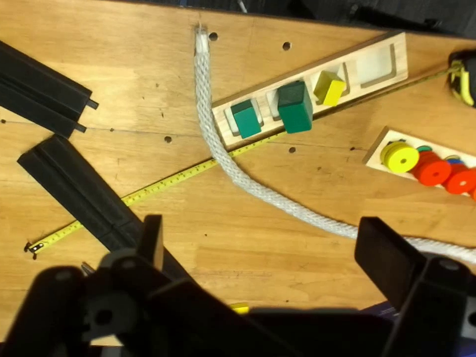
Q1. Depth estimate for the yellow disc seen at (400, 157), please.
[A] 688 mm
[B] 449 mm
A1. [B]

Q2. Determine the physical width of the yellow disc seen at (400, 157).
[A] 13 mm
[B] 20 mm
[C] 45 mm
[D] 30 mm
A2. [C]

